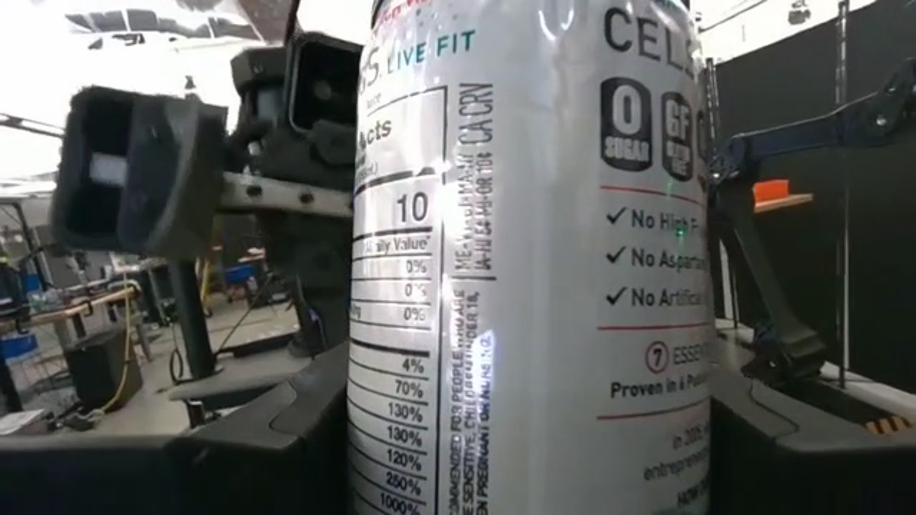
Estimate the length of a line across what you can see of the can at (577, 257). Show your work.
Physical size ≈ 4.9 cm
Endpoints: (354, 257), (706, 257)
Size in pixels = 706 − 354 = 352 px
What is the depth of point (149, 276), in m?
4.757
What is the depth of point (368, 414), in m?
0.064
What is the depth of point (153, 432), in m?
3.085
